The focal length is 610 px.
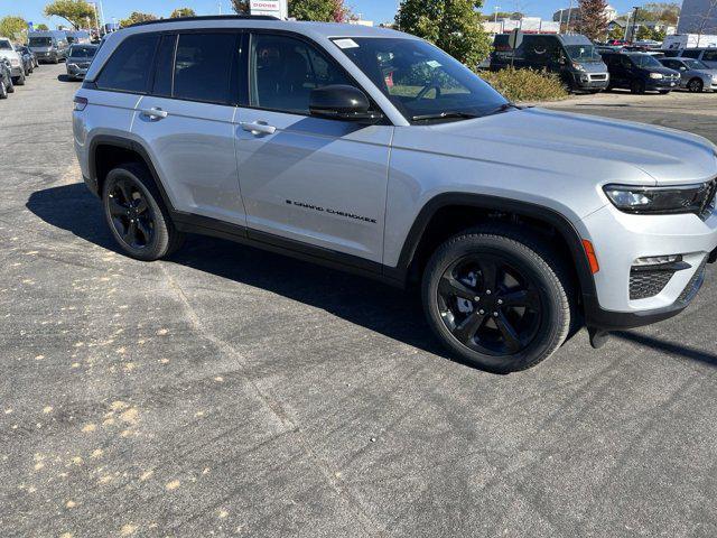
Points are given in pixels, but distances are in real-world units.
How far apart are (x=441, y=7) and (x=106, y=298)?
1650 cm

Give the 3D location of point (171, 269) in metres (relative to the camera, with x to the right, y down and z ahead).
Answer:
(-1.53, 0.00, 5.01)

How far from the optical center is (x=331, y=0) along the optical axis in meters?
27.8

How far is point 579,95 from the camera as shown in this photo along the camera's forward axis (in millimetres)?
21750

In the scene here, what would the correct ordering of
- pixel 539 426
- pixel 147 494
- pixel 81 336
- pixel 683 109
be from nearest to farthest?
pixel 147 494 → pixel 539 426 → pixel 81 336 → pixel 683 109

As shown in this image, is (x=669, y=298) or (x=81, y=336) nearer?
(x=669, y=298)

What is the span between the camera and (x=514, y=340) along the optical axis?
331 centimetres

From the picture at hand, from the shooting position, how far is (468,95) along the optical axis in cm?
402

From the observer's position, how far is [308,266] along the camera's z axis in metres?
5.06

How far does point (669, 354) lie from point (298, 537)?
2532mm

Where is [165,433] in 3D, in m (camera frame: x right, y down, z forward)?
(-0.92, 0.78, 2.89)

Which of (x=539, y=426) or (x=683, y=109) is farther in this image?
(x=683, y=109)

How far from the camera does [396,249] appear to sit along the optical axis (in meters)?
3.51

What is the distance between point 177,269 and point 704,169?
3.80 meters

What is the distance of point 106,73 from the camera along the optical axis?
497 centimetres

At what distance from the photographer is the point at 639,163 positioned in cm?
286

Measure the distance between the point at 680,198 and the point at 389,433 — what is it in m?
1.79

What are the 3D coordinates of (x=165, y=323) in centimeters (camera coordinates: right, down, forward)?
(-128, 36, 403)

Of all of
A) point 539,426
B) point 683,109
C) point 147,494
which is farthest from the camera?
point 683,109

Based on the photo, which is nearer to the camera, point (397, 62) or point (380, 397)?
point (380, 397)

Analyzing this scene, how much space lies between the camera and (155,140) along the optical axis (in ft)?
14.7

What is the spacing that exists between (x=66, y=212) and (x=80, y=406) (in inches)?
162

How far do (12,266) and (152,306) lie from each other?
164cm
